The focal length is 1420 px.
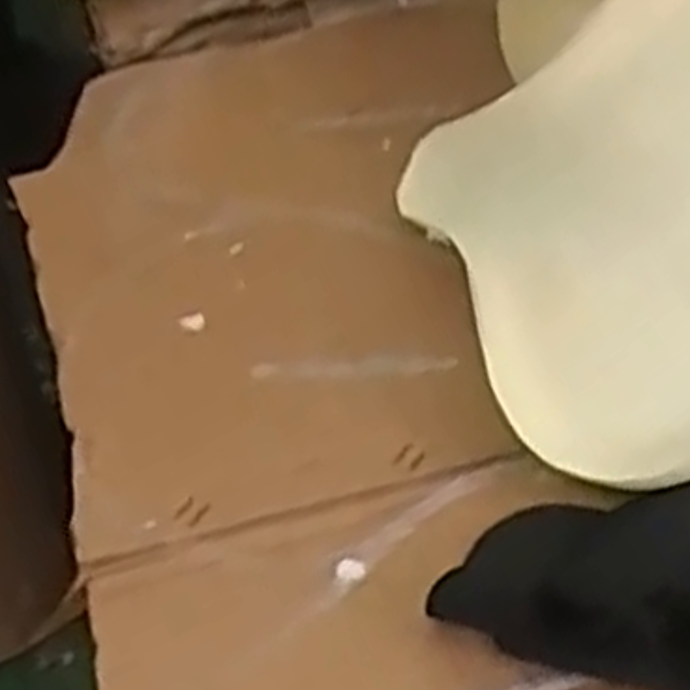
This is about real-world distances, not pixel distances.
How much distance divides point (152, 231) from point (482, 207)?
19.0 centimetres

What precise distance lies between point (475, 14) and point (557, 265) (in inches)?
9.68

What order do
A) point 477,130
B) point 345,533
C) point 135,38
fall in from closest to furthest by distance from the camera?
1. point 345,533
2. point 477,130
3. point 135,38

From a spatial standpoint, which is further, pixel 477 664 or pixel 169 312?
pixel 169 312

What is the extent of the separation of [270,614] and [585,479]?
0.512 ft

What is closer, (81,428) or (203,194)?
(81,428)

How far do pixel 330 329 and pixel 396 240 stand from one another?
0.224 ft

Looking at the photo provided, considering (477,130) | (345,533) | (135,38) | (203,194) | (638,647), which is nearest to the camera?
(638,647)

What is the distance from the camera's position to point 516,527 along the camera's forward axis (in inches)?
25.36

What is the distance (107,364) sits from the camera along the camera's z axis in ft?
2.405

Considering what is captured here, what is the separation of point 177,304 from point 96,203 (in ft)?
0.311

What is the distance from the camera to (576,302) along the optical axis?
2.215 ft

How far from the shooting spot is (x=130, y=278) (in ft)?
2.527

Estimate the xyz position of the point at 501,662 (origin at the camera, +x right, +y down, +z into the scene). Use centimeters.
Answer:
(6.8, 13.8, 61.0)

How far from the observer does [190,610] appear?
651mm

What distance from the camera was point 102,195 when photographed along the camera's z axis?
814 millimetres

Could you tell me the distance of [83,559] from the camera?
66.6 centimetres

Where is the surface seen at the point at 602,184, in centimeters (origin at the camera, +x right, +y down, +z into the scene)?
(12.5, -7.8, 68.5)

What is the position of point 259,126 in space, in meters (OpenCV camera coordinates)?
(-0.049, -0.128, 0.845)

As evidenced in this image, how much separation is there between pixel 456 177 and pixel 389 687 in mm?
270

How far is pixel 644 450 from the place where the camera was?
632 millimetres

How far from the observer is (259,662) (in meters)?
0.628

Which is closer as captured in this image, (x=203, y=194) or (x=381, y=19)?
(x=203, y=194)
